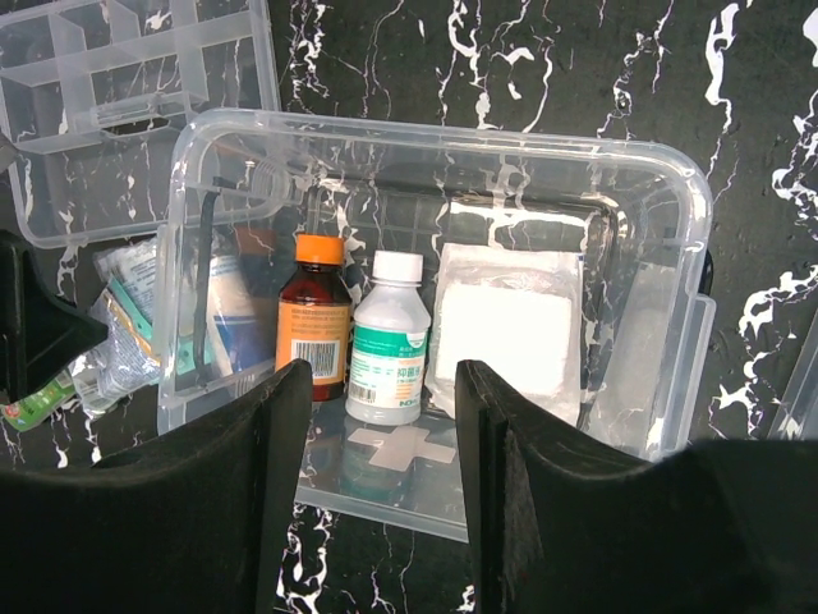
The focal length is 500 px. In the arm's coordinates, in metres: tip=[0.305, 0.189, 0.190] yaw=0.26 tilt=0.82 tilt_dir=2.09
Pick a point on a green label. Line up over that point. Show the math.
Green label: at (390, 344)
Going straight down, the gripper lands at: (455, 318)
Gap right in the image ≈ -0.034 m
Gap up in the image ≈ -0.014 m
Image right, in the arm's axes = (cos(yaw), sin(yaw)) = (cos(0.26), sin(0.26)) = (0.966, 0.257)
Image up, in the arm's axes = (-sin(yaw), cos(yaw)) = (-0.257, 0.966)
Move = gap right * image right + gap up * image up = -0.034 * (0.966, 0.257) + (-0.014) * (-0.257, 0.966) = (-0.029, -0.022) m
Goal = tip + move = (0.305, 0.189) + (-0.029, -0.022) = (0.276, 0.167) m
Length of the move = sqrt((-0.029)^2 + (-0.022)^2) = 0.036 m
Lined up to begin with (within 0.02 m)? 0.036 >= 0.02, so no
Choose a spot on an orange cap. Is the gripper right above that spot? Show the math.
Orange cap: at (320, 250)
Going straight down, the gripper lands at: (455, 318)
Gap right in the image ≈ -0.079 m
Gap up in the image ≈ 0.039 m
Image right, in the arm's axes = (cos(yaw), sin(yaw)) = (cos(0.26), sin(0.26)) = (0.966, 0.257)
Image up, in the arm's axes = (-sin(yaw), cos(yaw)) = (-0.257, 0.966)
Move = gap right * image right + gap up * image up = -0.079 * (0.966, 0.257) + 0.039 * (-0.257, 0.966) = (-0.086, 0.017) m
Goal = tip + move = (0.305, 0.189) + (-0.086, 0.017) = (0.219, 0.206) m
Length of the move = sqrt((-0.086)^2 + 0.017^2) = 0.088 m
Lined up (within 0.02 m)? 0.088 >= 0.02, so no
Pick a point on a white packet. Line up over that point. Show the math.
White packet: at (506, 306)
Going straight down, the gripper lands at: (455, 318)
Gap right in the image ≈ 0.029 m
Gap up in the image ≈ 0.007 m
Image right, in the arm's axes = (cos(yaw), sin(yaw)) = (cos(0.26), sin(0.26)) = (0.966, 0.257)
Image up, in the arm's axes = (-sin(yaw), cos(yaw)) = (-0.257, 0.966)
Move = gap right * image right + gap up * image up = 0.029 * (0.966, 0.257) + 0.007 * (-0.257, 0.966) = (0.026, 0.014) m
Goal = tip + move = (0.305, 0.189) + (0.026, 0.014) = (0.331, 0.203) m
Length of the move = sqrt(0.026^2 + 0.014^2) = 0.030 m
Lined up to begin with (within 0.02 m)? 0.030 >= 0.02, so no
